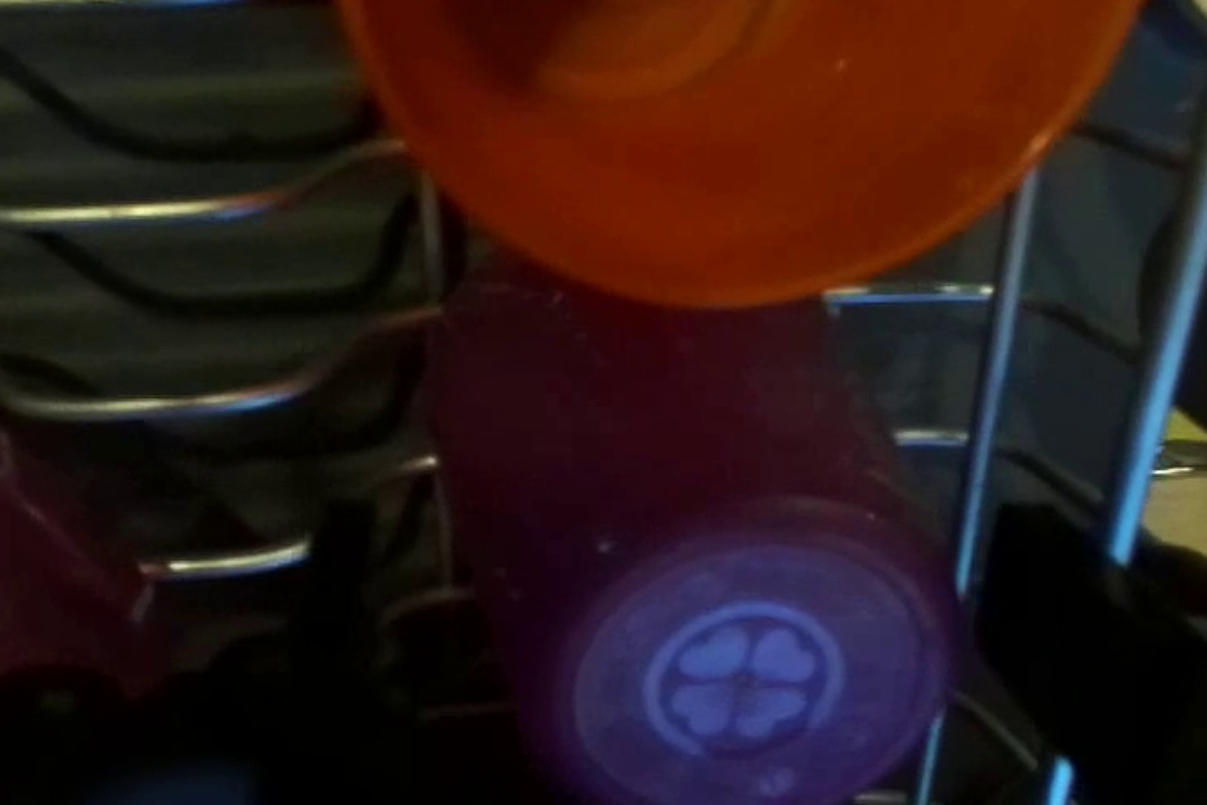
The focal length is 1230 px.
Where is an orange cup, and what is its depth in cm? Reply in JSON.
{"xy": [740, 32], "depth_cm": 18.4}
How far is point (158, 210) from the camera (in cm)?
22.5
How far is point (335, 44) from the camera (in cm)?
21.5
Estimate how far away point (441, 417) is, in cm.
20.1
